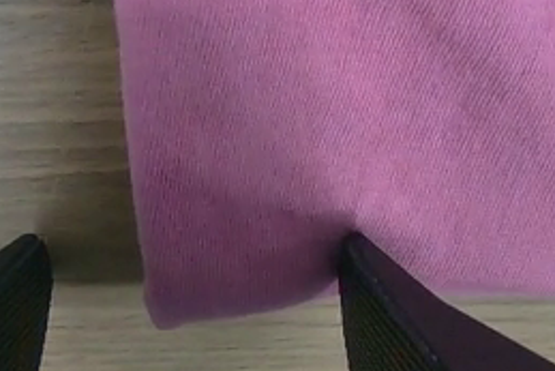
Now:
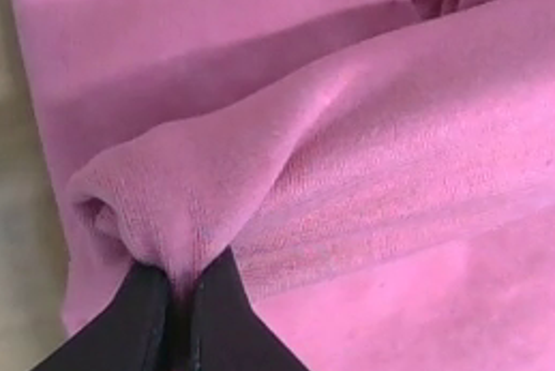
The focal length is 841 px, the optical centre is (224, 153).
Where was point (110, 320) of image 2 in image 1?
on the gripper
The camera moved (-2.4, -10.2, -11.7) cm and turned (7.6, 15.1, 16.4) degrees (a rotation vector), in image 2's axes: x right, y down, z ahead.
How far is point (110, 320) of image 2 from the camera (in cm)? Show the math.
Same point in image 1: it moves with the camera, so can't triangulate
Depth: about 10.3 cm
